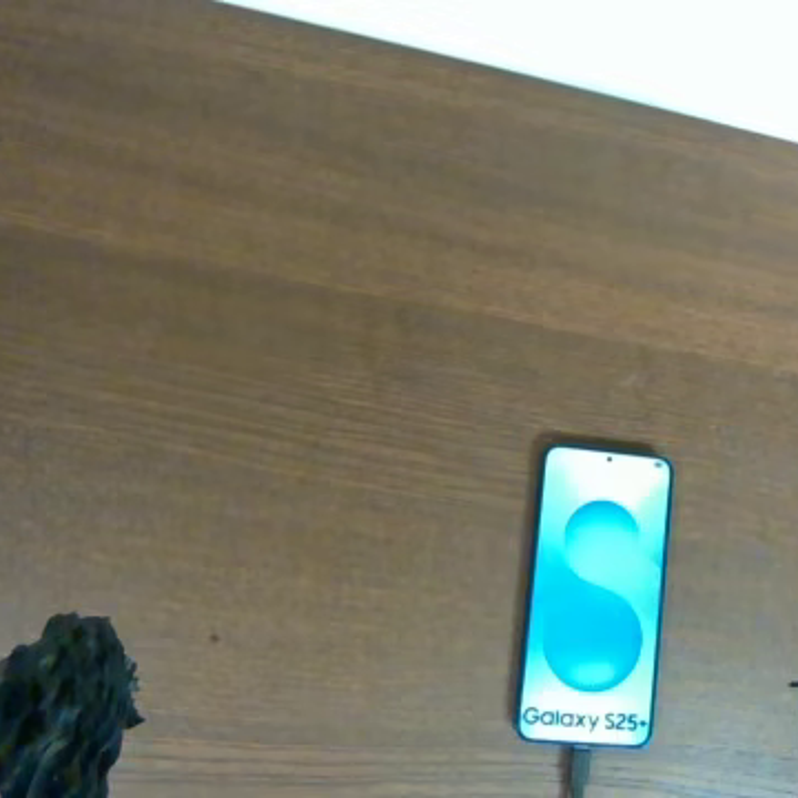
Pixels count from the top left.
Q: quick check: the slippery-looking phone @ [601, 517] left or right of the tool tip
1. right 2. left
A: 1. right
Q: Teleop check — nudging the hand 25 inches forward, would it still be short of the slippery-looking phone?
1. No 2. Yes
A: 1. No
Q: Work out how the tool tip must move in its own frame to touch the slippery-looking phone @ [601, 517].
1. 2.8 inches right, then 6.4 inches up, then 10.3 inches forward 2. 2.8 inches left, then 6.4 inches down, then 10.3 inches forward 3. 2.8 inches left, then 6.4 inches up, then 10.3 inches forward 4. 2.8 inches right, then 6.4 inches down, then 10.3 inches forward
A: 4. 2.8 inches right, then 6.4 inches down, then 10.3 inches forward
